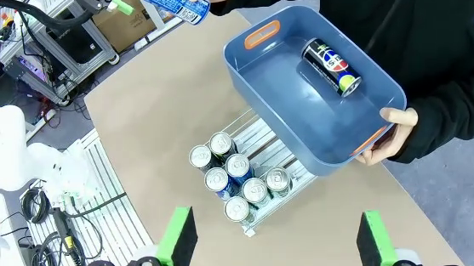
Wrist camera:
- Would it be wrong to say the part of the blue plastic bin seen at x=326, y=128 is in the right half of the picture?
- no
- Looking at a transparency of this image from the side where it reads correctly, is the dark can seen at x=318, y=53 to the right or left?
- right
